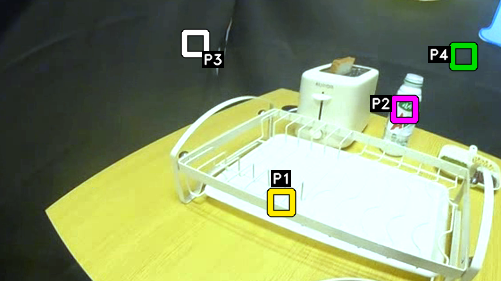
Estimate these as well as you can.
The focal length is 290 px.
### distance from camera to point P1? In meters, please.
approx. 0.409 m

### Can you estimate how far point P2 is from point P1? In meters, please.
approx. 0.310 m

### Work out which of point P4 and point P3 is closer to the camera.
point P4

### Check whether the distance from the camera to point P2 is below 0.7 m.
yes

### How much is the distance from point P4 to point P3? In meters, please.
approx. 0.821 m

